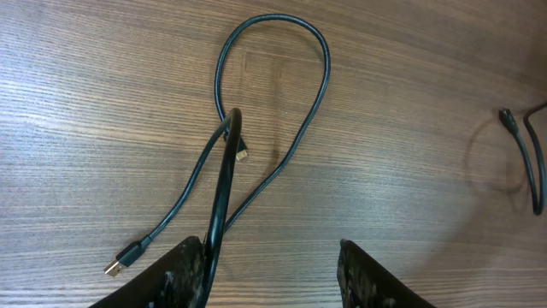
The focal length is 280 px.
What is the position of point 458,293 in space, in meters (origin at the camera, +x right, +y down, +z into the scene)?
(0.243, 0.182, 0.361)

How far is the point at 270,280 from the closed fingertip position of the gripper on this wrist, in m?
0.205

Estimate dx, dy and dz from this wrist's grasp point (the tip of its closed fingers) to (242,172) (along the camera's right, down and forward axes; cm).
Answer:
(-3.0, -1.7, 17.2)

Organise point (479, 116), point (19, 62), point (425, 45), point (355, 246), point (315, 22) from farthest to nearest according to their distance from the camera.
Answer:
point (479, 116) → point (425, 45) → point (315, 22) → point (19, 62) → point (355, 246)

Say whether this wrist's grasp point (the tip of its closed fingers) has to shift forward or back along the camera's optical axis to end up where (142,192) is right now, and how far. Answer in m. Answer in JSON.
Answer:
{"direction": "forward", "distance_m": 0.145}

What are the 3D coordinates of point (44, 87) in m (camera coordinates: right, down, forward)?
(-0.182, -0.053, 0.217)

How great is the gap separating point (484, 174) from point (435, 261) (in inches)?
5.40

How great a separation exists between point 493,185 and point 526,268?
14.4 cm

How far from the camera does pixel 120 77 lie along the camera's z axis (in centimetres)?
23.4

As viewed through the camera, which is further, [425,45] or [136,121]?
[425,45]

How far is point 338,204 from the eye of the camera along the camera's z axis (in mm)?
302

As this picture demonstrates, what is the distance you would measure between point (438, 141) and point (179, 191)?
31.1 centimetres

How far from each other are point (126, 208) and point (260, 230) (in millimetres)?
122

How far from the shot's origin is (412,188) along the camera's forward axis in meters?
0.334

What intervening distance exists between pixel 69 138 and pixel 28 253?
95 mm

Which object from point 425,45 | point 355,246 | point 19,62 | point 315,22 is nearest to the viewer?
point 355,246

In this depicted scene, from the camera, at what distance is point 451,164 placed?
1.162ft

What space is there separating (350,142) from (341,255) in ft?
0.743

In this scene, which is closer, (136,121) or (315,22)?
(136,121)

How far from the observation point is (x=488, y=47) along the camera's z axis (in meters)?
0.373

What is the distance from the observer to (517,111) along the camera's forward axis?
0.393 meters

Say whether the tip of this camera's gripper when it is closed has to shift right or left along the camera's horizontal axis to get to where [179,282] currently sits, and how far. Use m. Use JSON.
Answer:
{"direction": "left", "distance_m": 0.024}

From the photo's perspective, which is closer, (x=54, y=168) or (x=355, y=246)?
(x=355, y=246)

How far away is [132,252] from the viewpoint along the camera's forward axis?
235 mm

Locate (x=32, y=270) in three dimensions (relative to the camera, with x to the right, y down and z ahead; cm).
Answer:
(-19.0, 9.1, 21.6)

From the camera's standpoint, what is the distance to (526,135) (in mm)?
400

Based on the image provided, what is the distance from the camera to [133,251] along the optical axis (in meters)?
0.236
